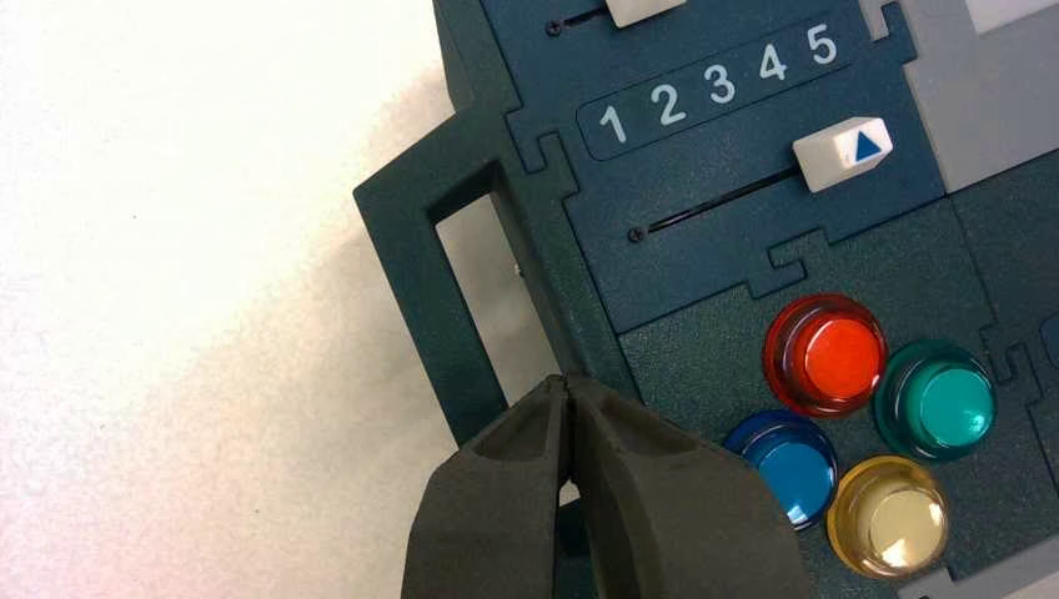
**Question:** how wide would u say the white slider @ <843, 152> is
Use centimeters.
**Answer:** 1.3 cm.

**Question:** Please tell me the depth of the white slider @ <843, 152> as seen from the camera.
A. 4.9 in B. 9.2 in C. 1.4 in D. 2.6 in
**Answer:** A

